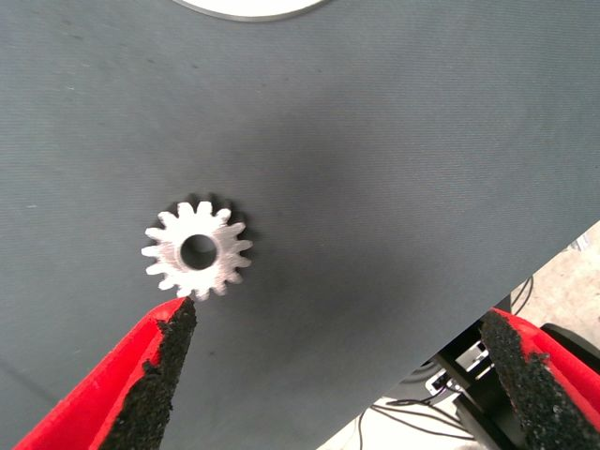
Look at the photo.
**Question:** The spot at pixel (74, 395) is how far from the camera (centimetres)? Roughly is fine. Answer in a sentence.
**Answer:** Relative to the camera, the spot at pixel (74, 395) sits at a depth of 6 cm.

**Question:** The spot at pixel (494, 277) is how far from the camera (centimetres)? Roughly is fine. Answer in a sentence.
**Answer:** Relative to the camera, the spot at pixel (494, 277) sits at a depth of 21 cm.

**Question:** The spot at pixel (498, 64) is how far from the camera (centimetres)? Roughly is fine. Answer in a sentence.
**Answer:** Relative to the camera, the spot at pixel (498, 64) sits at a depth of 18 cm.

**Question:** The spot at pixel (50, 194) is how far from the camera (centimetres)? Roughly is fine. Answer in a sentence.
**Answer:** Relative to the camera, the spot at pixel (50, 194) sits at a depth of 15 cm.

**Question:** The spot at pixel (254, 241) is how far from the camera (centimetres)? Roughly is fine. Answer in a sentence.
**Answer:** Relative to the camera, the spot at pixel (254, 241) sits at a depth of 17 cm.

